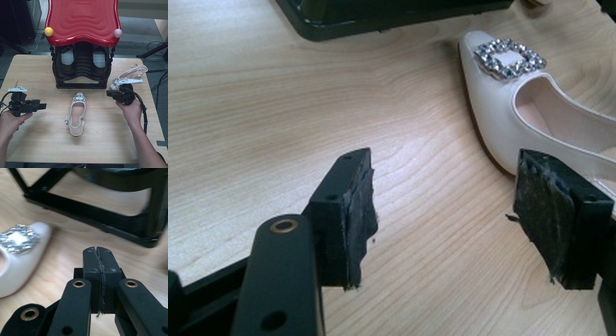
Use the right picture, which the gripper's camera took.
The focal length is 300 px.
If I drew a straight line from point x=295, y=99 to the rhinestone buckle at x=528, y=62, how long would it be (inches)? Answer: My estimate is 6.8 in.
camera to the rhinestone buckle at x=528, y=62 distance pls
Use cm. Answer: I'd say 22.6 cm.
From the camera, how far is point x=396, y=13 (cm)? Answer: Roughly 24.8 cm.
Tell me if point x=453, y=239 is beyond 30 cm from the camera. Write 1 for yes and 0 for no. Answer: 0
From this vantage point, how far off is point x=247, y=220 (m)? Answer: About 0.152 m.
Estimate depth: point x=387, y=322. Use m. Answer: Roughly 0.154 m.
